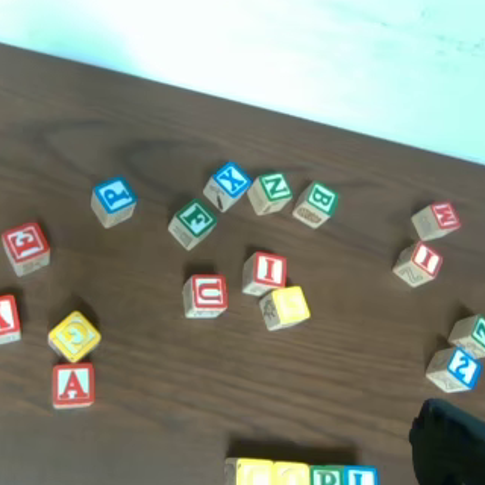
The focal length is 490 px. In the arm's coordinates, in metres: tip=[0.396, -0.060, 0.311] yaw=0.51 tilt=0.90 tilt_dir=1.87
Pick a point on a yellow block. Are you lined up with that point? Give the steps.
Yellow block: at (75, 337)
Spot straight below the gripper: (64, 456)
Gap right in the image ≈ -0.001 m
Gap up in the image ≈ 0.086 m
Image right, in the arm's axes = (cos(yaw), sin(yaw)) = (cos(0.51), sin(0.51)) = (0.873, 0.488)
Image up, in the arm's axes = (-sin(yaw), cos(yaw)) = (-0.488, 0.873)
Move = gap right × image right + gap up × image up = -0.001 × (0.873, 0.488) + 0.086 × (-0.488, 0.873) = (-0.043, 0.075) m
Target = tip + move = (0.396, -0.060) + (-0.043, 0.075) = (0.353, 0.015) m
Distance to move = √((-0.043)² + 0.075²) = 0.086 m
Lined up (within 0.02 m)? 0.086 ≥ 0.02, so no
